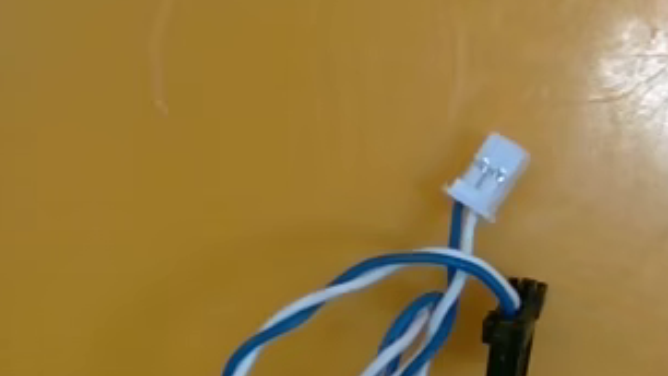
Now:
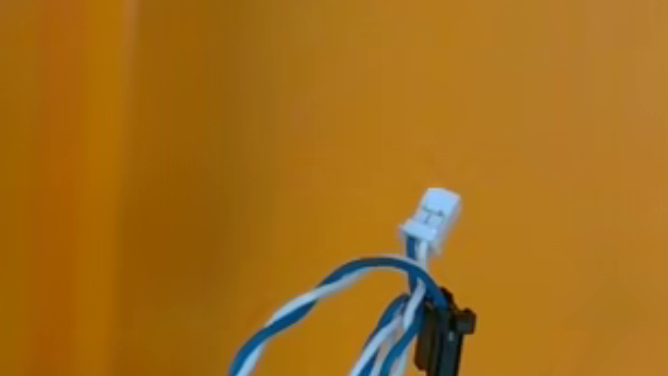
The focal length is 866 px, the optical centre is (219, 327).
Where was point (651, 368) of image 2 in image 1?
out of view
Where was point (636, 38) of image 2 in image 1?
out of view
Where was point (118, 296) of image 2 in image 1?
out of view
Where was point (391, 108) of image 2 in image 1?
out of view
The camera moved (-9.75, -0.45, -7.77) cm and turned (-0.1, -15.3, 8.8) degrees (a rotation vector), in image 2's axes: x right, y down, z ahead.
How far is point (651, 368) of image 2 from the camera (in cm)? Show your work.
Same point in image 1: out of view, so can't triangulate
Depth by eye ≈ 18.4 cm
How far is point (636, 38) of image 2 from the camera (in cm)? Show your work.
Same point in image 1: out of view, so can't triangulate
Depth by eye ≈ 16.7 cm
